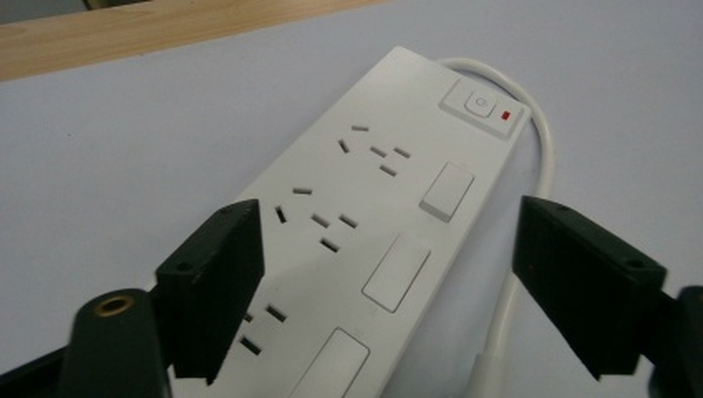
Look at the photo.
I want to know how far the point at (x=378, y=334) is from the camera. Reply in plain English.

The depth of the point at (x=378, y=334) is 12.2 cm.

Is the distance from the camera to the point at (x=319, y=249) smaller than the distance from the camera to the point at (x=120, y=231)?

Yes

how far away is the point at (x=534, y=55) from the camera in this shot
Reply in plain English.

The point at (x=534, y=55) has a depth from the camera of 25.5 cm.

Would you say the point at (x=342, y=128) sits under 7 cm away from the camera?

No

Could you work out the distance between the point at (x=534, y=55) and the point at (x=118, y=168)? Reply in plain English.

The direct distance between the point at (x=534, y=55) and the point at (x=118, y=168) works out to 27.3 cm.

